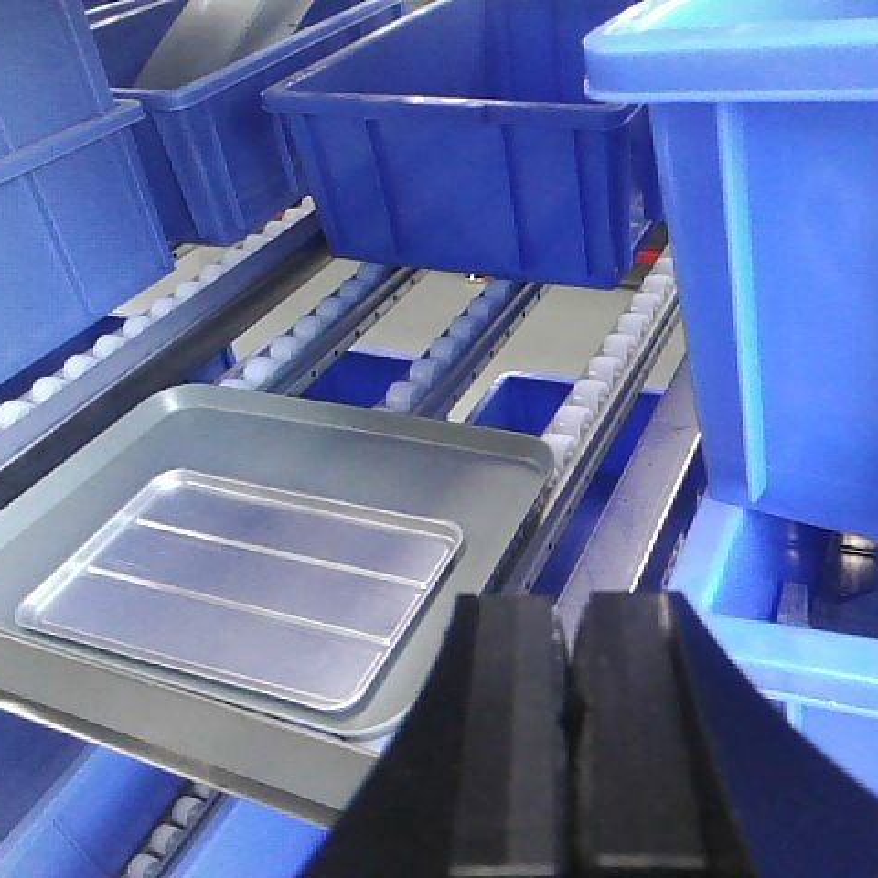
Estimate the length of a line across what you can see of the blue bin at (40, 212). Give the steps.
True size ~ 16.3 cm
Opposite edges: (14, 152), (88, 324)
Size in pixels = sqrt((88 - 14)**2 + (324 - 152)**2) = 187 px
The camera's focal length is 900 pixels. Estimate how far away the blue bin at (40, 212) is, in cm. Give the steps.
Distance = focal length * true size / size in pixels = 900 * 16.3 / 187 = 78.4 cm
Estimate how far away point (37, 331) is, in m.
0.775
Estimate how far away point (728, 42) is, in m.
0.225
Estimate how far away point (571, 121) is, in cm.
72.9
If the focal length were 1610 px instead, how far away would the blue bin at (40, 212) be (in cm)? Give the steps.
Distance = focal length * true size / size in pixels = 1610 * 16.3 / 187 = 140.3 cm
